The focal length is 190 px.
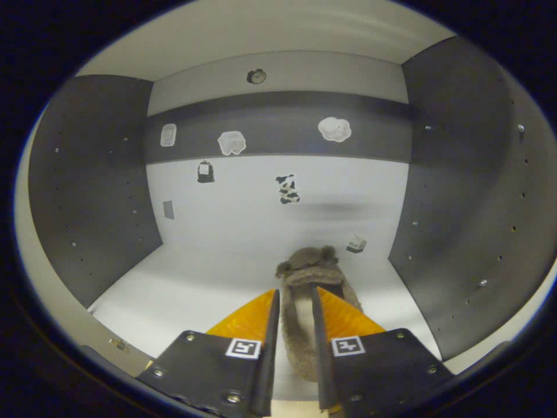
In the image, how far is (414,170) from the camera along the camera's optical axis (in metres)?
0.233

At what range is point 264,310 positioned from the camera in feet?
0.357

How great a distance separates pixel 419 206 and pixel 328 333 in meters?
0.250

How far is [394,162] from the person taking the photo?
25.0 centimetres

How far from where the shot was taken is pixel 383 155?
0.250m

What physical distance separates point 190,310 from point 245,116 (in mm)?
340

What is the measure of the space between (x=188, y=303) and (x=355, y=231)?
0.310 metres

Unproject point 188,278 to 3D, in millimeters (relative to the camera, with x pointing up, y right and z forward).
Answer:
(-137, -162, 284)

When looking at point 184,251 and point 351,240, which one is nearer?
point 351,240

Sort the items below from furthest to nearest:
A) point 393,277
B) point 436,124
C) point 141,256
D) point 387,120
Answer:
point 141,256
point 393,277
point 387,120
point 436,124

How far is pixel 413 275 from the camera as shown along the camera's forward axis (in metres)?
0.219

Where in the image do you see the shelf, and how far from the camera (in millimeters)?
(183, 284), 266 millimeters

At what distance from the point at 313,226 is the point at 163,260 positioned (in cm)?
31.4

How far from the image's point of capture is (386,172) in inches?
10.23

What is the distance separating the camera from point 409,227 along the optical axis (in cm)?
25.1

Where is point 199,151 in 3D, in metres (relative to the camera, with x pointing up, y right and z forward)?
(0.111, -0.137, 0.290)

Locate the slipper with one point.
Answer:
[307,291]

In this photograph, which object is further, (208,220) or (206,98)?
(208,220)

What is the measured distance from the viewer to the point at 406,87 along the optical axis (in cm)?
19.2
